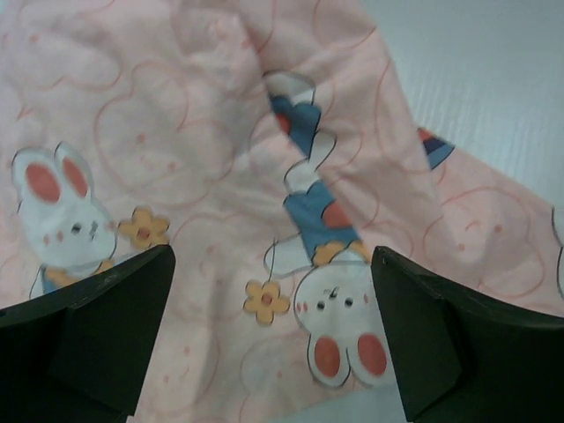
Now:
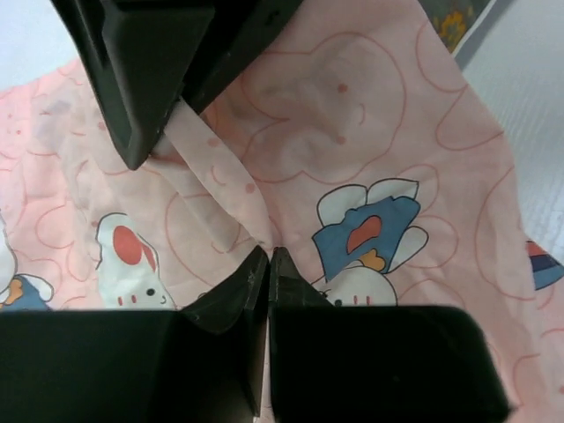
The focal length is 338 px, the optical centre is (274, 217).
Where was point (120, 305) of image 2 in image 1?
[46, 245]
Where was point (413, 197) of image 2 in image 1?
[311, 103]
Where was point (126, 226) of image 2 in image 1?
[40, 162]
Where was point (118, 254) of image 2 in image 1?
[36, 194]
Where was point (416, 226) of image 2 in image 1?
[322, 129]
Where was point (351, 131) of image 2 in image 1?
[239, 41]
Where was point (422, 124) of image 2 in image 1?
[305, 27]
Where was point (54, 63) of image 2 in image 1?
out of view
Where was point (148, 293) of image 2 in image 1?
[75, 227]
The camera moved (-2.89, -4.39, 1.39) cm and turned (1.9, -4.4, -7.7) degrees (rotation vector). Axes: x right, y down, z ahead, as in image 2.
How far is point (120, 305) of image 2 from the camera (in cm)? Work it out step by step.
In image 1: (46, 245)
Lens distortion: small
With the camera's turn undone = (46, 245) rotated by (-1.9, 4.4, 7.7) degrees = (79, 227)
Parallax in y = 227 - 305 = -78 px
Pixels from centre = 227 - 217 = 10 px
Depth = (focal length * move down - pixels from centre * move ahead) / parallax = (338 * (-4.39) - 10 * 1.39) / (-78) = (-1483.82 - 13.9) / (-78) = -1497.72 / (-78) = 19.2 cm
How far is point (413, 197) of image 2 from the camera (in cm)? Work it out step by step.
In image 1: (311, 103)
Lens distortion: small
With the camera's turn undone = (311, 103) rotated by (-1.9, 4.4, 7.7) degrees = (351, 122)
Parallax in y = 122 - 197 = -75 px
Pixels from centre = 122 - 217 = -95 px
Depth = (focal length * move down - pixels from centre * move ahead) / parallax = (338 * (-4.39) - (-95) * 1.39) / (-75) = (-1483.82 - (-132.05)) / (-75) = -1351.77 / (-75) = 18.0 cm
